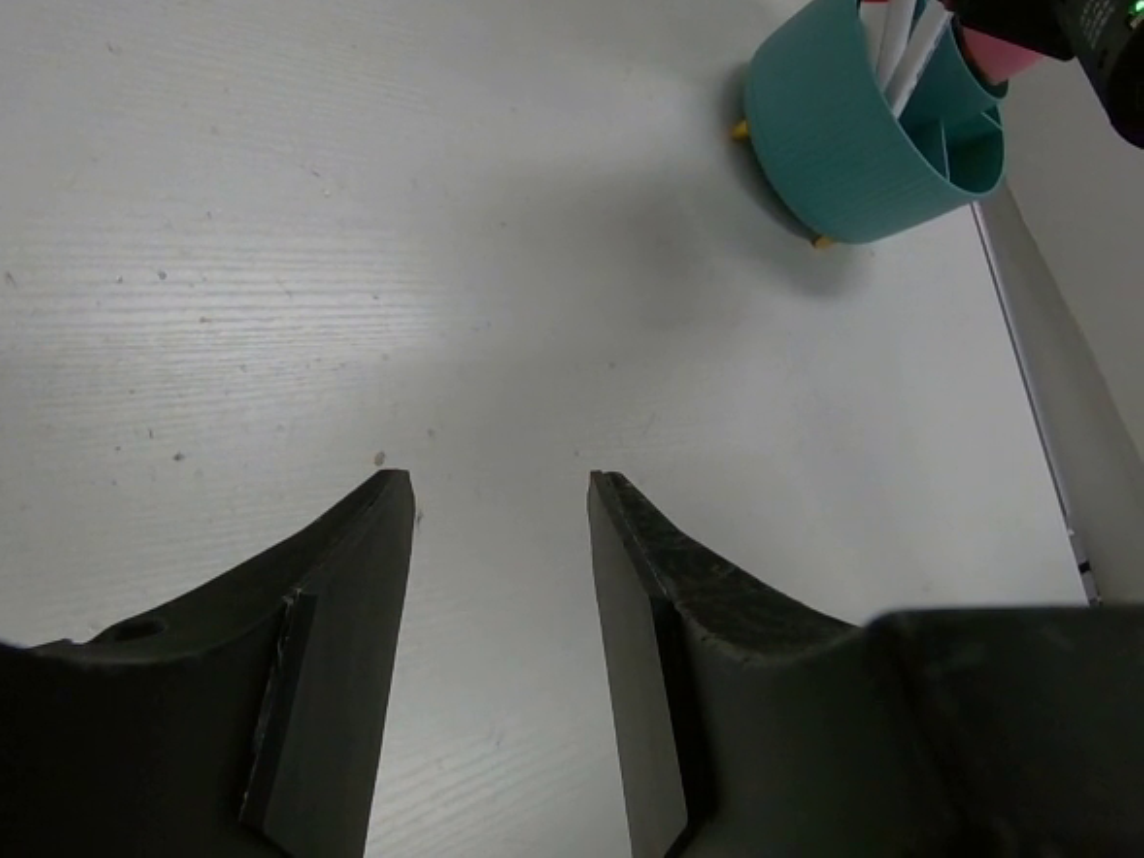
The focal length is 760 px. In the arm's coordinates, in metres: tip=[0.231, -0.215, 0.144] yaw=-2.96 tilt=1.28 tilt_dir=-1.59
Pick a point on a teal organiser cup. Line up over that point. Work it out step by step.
Teal organiser cup: at (861, 173)
Spot straight below the gripper: (290, 561)
Offset right in the image ≈ 0.268 m
Offset up in the image ≈ 0.217 m
Image right, in the arm's axes = (cos(yaw), sin(yaw)) = (cos(-2.96), sin(-2.96)) = (-0.984, -0.181)
Image up, in the arm's axes = (-sin(yaw), cos(yaw)) = (0.181, -0.984)
Move = offset right × image right + offset up × image up = 0.268 × (-0.984, -0.181) + 0.217 × (0.181, -0.984) = (-0.224, -0.262) m
Goal = tip + move = (0.231, -0.215) + (-0.224, -0.262) = (0.007, -0.477) m
Distance to move = √((-0.224)² + (-0.262)²) = 0.345 m
Lined up before the move (within 0.02 m)? 0.345 ≥ 0.02, so no
